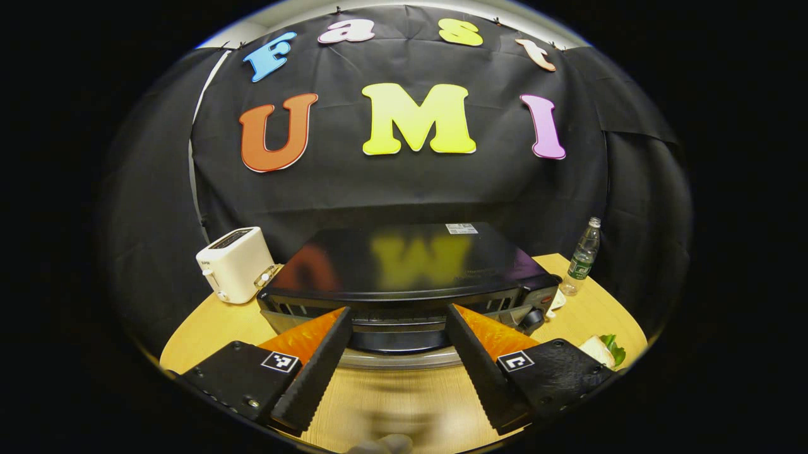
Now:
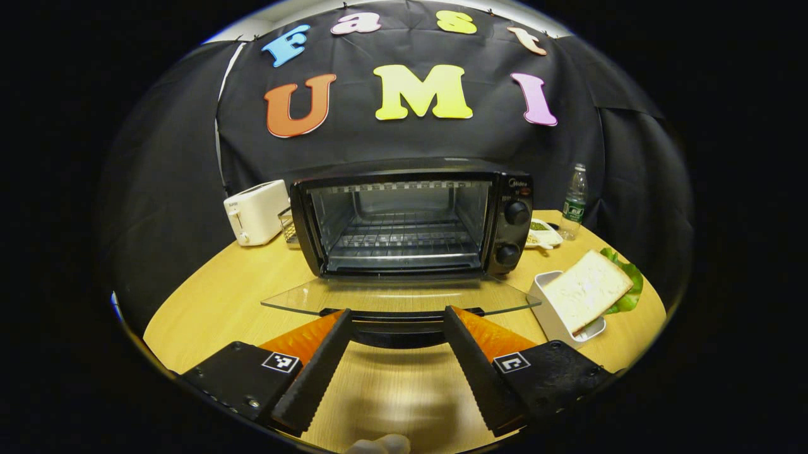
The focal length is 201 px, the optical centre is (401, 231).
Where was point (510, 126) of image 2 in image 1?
[517, 162]
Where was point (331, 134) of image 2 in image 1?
[311, 171]
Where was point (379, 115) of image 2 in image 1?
[366, 148]
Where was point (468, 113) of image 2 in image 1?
[471, 147]
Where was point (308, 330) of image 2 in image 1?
on the gripper
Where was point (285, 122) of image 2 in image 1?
[261, 152]
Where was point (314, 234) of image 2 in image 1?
hidden
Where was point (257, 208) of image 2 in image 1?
[231, 268]
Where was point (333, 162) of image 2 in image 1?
[314, 205]
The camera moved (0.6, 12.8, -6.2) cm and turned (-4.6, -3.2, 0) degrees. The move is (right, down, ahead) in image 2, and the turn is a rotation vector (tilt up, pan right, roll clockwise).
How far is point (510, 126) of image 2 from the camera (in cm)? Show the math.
Match in image 1: (517, 162)
Lens distortion: too large to triangulate
Estimated depth ~ 52.3 cm
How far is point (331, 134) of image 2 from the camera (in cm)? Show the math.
Match in image 1: (311, 171)
Lens distortion: too large to triangulate
Estimated depth ~ 55.4 cm
